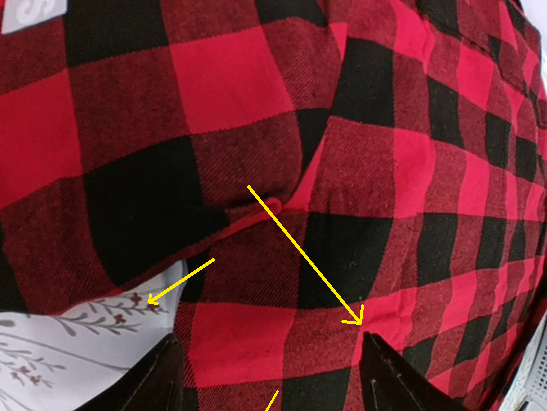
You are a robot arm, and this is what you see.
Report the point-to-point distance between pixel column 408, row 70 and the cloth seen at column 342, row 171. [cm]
That's roughly 7.4 cm.

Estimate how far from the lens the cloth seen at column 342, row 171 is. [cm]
It's about 11.8 cm away.

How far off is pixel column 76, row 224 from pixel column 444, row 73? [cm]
Best guess: 20.2 cm.

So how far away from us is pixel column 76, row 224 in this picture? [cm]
It's roughly 8.0 cm from the lens.

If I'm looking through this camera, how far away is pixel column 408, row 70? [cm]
Roughly 13.4 cm.

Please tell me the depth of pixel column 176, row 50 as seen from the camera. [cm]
9.0 cm from the camera.

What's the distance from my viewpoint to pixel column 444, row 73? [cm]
I'd estimate 14.6 cm.

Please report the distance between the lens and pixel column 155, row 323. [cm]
9.1 cm or so.

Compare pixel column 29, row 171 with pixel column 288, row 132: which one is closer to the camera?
Pixel column 29, row 171, by the look of it.

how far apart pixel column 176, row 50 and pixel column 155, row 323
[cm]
roughly 9.6 cm

